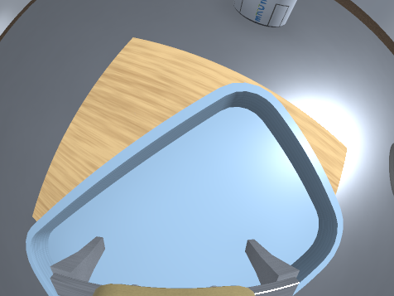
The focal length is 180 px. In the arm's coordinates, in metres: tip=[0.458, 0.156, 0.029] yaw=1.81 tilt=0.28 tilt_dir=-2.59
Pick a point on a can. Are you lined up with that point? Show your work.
Can: at (265, 0)
Spot straight below the gripper: (176, 243)
Gap right in the image: about 0.093 m
Gap up in the image: about 0.236 m
Image right, in the arm's axes = (cos(yaw), sin(yaw)) = (cos(1.81), sin(1.81)) = (-0.237, 0.972)
Image up, in the arm's axes = (-sin(yaw), cos(yaw)) = (-0.972, -0.237)
Move = gap right * image right + gap up * image up = 0.093 * (-0.237, 0.972) + 0.236 * (-0.972, -0.237) = (-0.251, 0.034) m
New position = tip + move = (0.458, 0.156) + (-0.251, 0.034) = (0.207, 0.190) m
Distance to move = sqrt((-0.251)^2 + 0.034^2) = 0.253 m
Lined up (within 0.02 m)? 0.253 >= 0.02, so no
